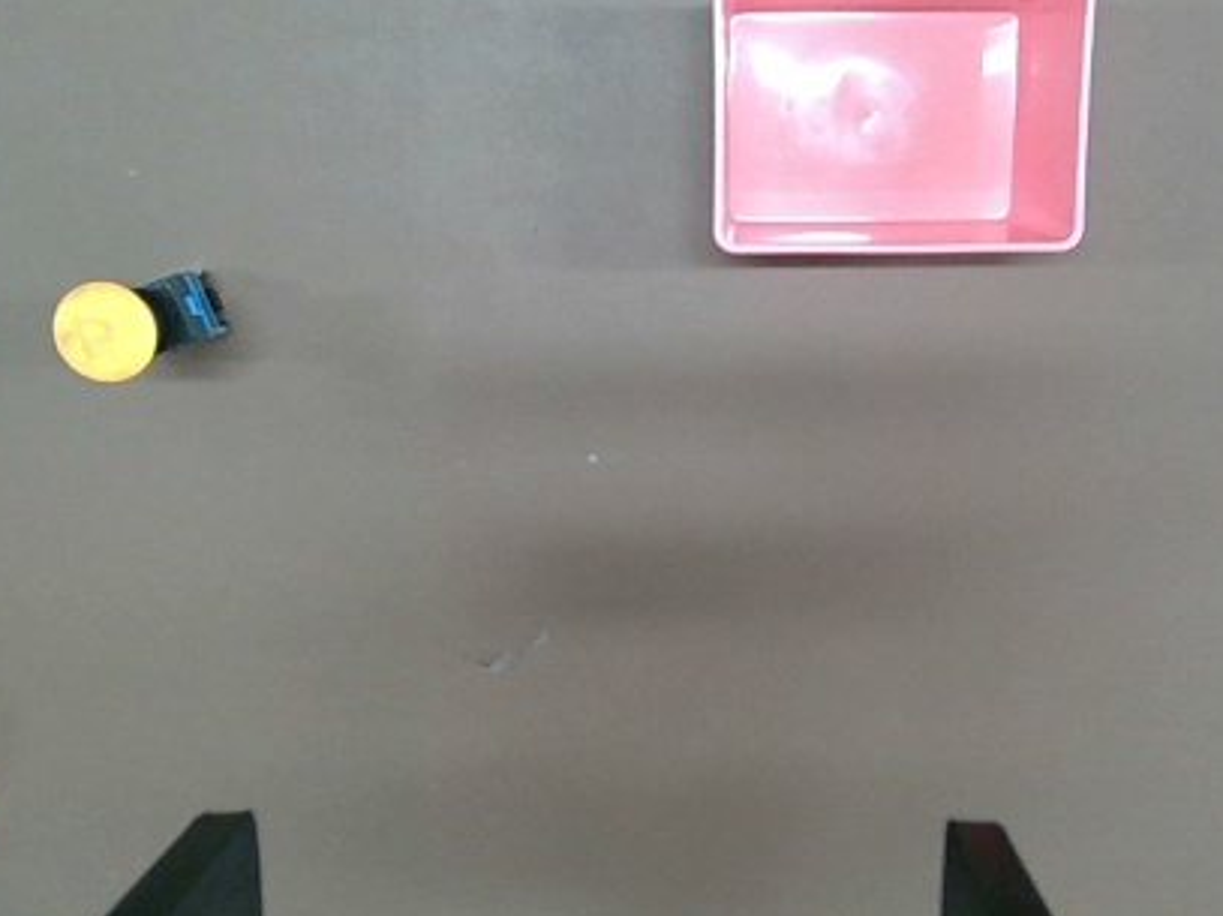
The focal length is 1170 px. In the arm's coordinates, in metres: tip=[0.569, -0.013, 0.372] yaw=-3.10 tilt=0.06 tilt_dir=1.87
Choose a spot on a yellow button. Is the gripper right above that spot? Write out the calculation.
Yellow button: at (103, 331)
Spot straight below the gripper: (645, 417)
Gap right in the picture ≈ -0.205 m
Gap up in the picture ≈ 0.050 m
Picture right, in the arm's axes = (cos(yaw), sin(yaw)) = (cos(-3.10), sin(-3.10)) = (-0.999, -0.042)
Picture up, in the arm's axes = (-sin(yaw), cos(yaw)) = (0.042, -0.999)
Move = gap right × picture right + gap up × picture up = -0.205 × (-0.999, -0.042) + 0.050 × (0.042, -0.999) = (0.207, -0.041) m
Goal = tip + move = (0.569, -0.013) + (0.207, -0.041) = (0.776, -0.054) m
Distance to move = √(0.207² + (-0.041)²) = 0.211 m
Lined up (within 0.02 m)? 0.211 ≥ 0.02, so no
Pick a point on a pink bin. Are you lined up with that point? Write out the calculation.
Pink bin: at (899, 94)
Spot straight below the gripper: (645, 417)
Gap right in the picture ≈ 0.114 m
Gap up in the picture ≈ 0.142 m
Picture right, in the arm's axes = (cos(yaw), sin(yaw)) = (cos(-3.10), sin(-3.10)) = (-0.999, -0.042)
Picture up, in the arm's axes = (-sin(yaw), cos(yaw)) = (0.042, -0.999)
Move = gap right × picture right + gap up × picture up = 0.114 × (-0.999, -0.042) + 0.142 × (0.042, -0.999) = (-0.108, -0.147) m
Goal = tip + move = (0.569, -0.013) + (-0.108, -0.147) = (0.461, -0.160) m
Distance to move = √((-0.108)² + (-0.147)²) = 0.182 m
Lined up (within 0.02 m)? 0.182 ≥ 0.02, so no
